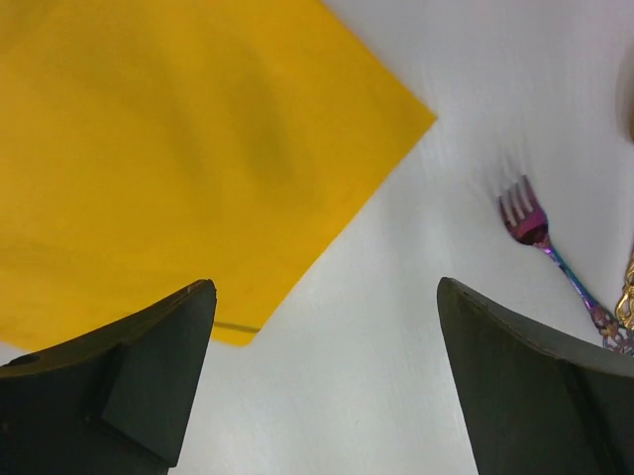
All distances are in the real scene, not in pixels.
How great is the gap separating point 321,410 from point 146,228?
0.634ft

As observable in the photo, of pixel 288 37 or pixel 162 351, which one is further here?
pixel 288 37

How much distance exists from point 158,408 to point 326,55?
19.2cm

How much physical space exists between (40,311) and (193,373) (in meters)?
0.199

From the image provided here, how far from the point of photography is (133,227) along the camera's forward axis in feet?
0.794

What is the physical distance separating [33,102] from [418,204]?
0.765 feet

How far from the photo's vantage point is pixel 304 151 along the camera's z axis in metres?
0.234

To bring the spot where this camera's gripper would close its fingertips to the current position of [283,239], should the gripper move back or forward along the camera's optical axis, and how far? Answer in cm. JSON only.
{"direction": "forward", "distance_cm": 10.4}

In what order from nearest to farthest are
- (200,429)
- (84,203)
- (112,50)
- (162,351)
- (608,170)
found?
(162,351), (112,50), (84,203), (608,170), (200,429)

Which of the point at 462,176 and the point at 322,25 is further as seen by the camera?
the point at 462,176

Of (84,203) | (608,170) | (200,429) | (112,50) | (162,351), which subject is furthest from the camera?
(200,429)

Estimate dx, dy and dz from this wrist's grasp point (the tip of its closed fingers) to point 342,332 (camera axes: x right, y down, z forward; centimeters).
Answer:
(1.4, 5.0, 13.4)

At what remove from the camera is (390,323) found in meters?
0.284

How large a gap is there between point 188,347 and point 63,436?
0.055m

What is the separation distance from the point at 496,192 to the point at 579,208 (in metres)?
0.063

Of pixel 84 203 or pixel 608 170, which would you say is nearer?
pixel 84 203

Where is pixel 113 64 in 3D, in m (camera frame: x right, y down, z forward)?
(-0.114, -0.095, 0.209)

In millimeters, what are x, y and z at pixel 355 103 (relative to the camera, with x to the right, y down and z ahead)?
(19, -79, 226)

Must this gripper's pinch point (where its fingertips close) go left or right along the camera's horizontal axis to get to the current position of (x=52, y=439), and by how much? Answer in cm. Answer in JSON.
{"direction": "left", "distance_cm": 4.7}

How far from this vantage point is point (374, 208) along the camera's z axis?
25.2 cm

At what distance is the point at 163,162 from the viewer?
229 mm

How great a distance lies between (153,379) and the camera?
0.320ft

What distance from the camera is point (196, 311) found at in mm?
129

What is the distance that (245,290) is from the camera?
0.264 m

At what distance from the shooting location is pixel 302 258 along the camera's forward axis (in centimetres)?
25.9

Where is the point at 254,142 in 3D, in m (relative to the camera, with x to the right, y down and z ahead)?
(-0.040, -0.057, 0.229)

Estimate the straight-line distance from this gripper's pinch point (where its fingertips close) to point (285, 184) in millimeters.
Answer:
107
